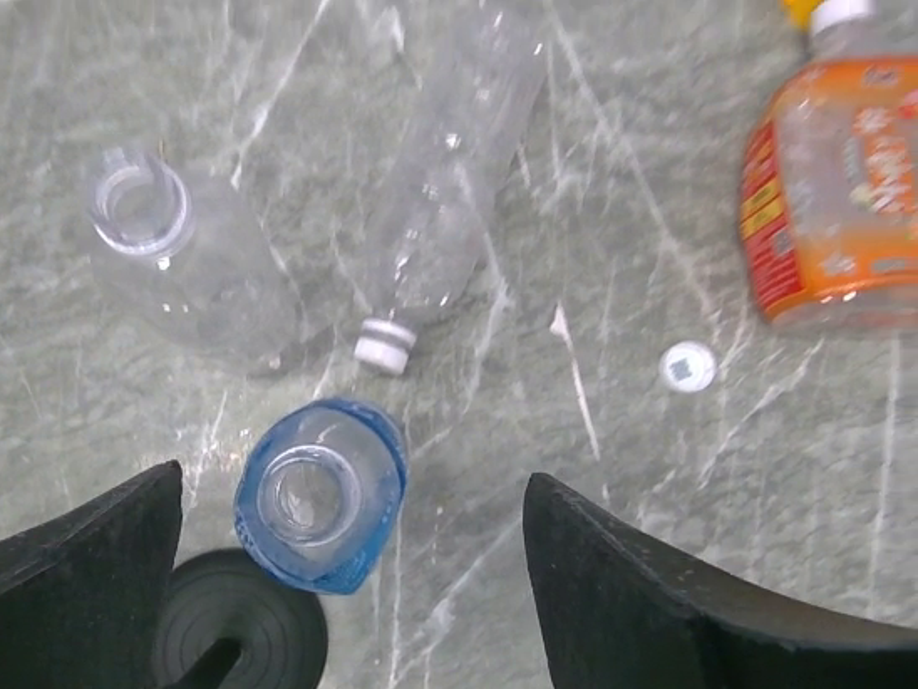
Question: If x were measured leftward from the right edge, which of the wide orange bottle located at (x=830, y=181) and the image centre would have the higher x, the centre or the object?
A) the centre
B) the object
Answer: A

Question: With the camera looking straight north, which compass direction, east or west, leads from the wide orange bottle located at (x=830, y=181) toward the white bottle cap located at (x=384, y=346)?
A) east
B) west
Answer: B

